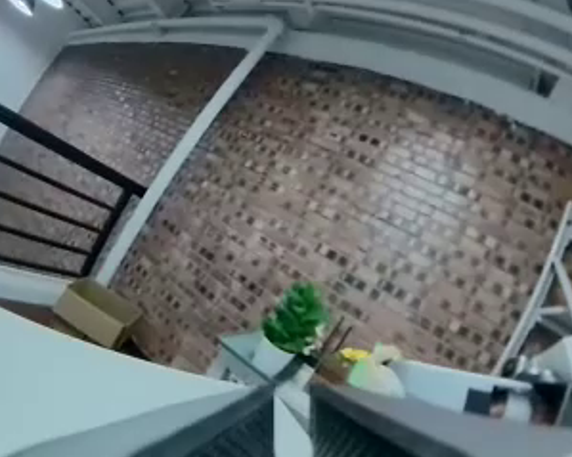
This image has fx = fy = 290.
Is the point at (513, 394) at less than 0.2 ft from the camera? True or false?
False.
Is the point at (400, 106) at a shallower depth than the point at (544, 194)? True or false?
False.
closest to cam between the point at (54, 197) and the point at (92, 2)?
The closer one is the point at (54, 197).
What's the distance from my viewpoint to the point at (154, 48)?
Roughly 8.6 ft from the viewpoint.
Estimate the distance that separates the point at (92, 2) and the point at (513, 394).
Somewhere around 17.0 ft.
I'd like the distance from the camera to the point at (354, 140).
It's about 5.0 ft away.
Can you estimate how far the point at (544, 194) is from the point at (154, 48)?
Straight line: 11.4 ft.
